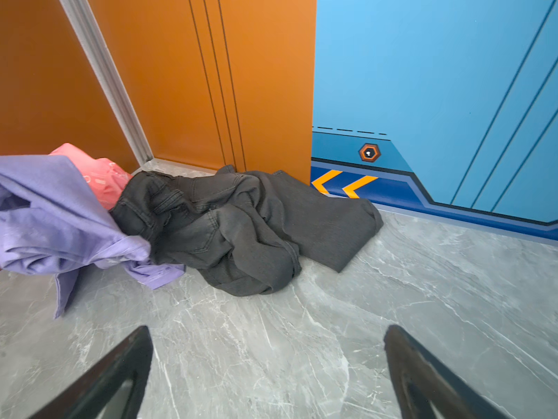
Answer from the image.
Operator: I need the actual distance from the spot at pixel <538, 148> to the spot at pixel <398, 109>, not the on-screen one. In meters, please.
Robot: 0.236 m
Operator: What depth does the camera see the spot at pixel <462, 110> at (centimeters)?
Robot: 43.1 cm
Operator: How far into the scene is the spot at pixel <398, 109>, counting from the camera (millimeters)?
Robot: 467 mm
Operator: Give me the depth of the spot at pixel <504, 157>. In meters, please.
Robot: 0.452 m
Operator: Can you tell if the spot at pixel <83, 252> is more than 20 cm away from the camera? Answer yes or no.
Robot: yes
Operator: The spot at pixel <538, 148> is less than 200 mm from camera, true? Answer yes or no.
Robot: no
